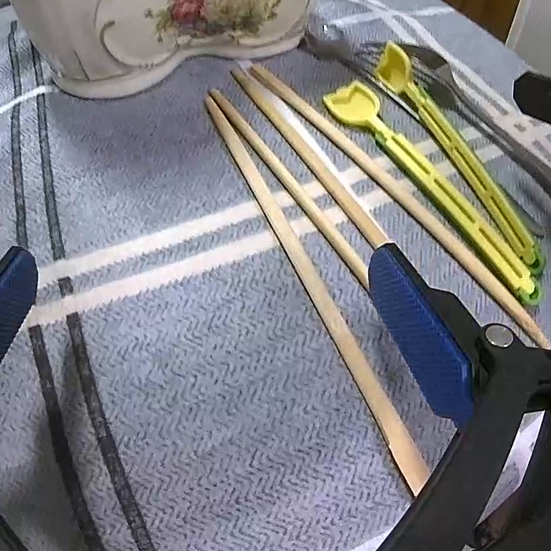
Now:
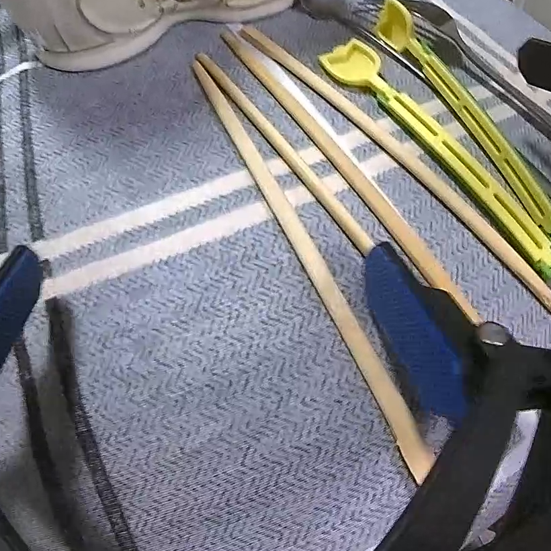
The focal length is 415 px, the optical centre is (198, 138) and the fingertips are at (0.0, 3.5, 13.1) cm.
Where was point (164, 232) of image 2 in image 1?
[179, 256]
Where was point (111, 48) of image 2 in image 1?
[128, 79]
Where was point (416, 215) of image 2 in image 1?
[408, 246]
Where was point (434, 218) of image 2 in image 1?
[424, 248]
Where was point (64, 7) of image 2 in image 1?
[88, 38]
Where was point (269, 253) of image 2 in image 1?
[276, 277]
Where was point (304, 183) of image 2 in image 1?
[307, 215]
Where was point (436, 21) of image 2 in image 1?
[432, 65]
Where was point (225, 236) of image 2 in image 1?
[235, 261]
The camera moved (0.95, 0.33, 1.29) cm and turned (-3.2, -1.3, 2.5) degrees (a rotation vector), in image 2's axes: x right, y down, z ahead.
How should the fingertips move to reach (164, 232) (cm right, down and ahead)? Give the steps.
In image 1: (179, 256)
Lens distortion: small
Without the rotation = (179, 256) rotated by (3.2, 1.3, -2.5) degrees = (193, 232)
Parallax in x = 193 - 164 = 29 px
Pixels from centre = 193 - 198 = -5 px
Depth = (focal length × move right - pixels from centre × move ahead) / parallax = (415 × 0.95 - (-5) × 1.29) / 29 = (394.25 - (-6.45)) / 29 = 400.7 / 29 = 13.8 cm
Right of the camera = (x - centre x) × depth / focal length = (164 - 198) × 13.8 / 415 = -1.1 cm
Down from the camera = (y - centre y) × depth / focal length = (232 - 138) × 13.8 / 415 = 3.1 cm
Offset = (right, down, depth) - fingertips = (-1.1, 3.1, 13.8) - (0.0, 3.5, 13.1) = (-1.1, -0.4, 0.7) cm
If I closed now, would that point be between the fingertips? maybe
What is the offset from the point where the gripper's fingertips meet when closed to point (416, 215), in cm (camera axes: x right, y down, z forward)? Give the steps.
In image 1: (408, 246)
Lens distortion: too large to triangulate
Estimated depth ≈ 12.7 cm
Right of the camera ≈ 7.5 cm
Down from the camera ≈ 2.7 cm
Offset = (right, down, depth) - fingertips = (7.5, 2.7, 12.7) - (0.0, 3.5, 13.1) = (7.5, -0.8, -0.4) cm
If I closed now, would that point be between the fingertips? no
